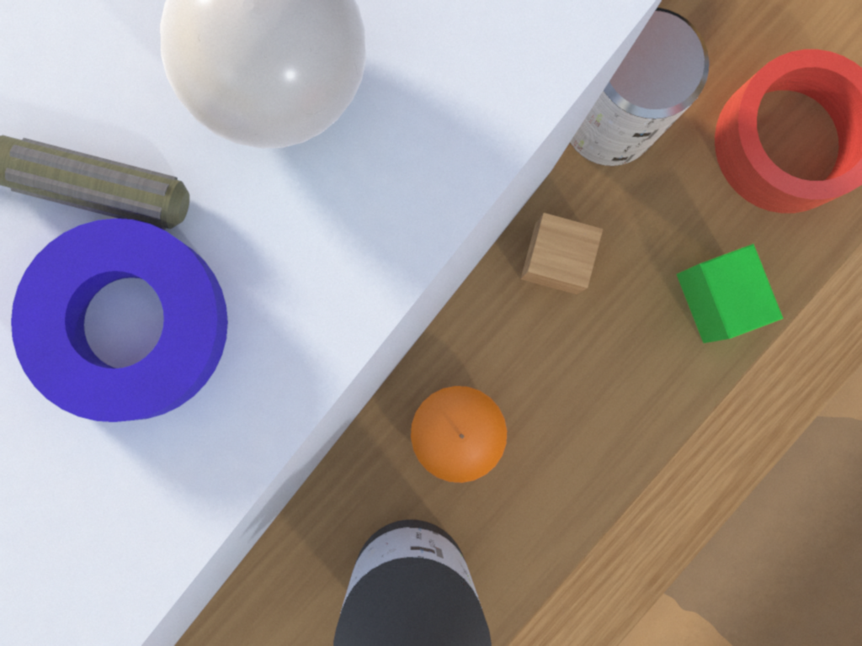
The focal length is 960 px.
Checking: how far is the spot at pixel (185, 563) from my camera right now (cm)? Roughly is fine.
32 centimetres
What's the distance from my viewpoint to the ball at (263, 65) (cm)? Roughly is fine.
28 centimetres
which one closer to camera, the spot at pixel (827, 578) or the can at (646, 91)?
the can at (646, 91)
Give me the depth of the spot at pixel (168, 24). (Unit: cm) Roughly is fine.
29 centimetres
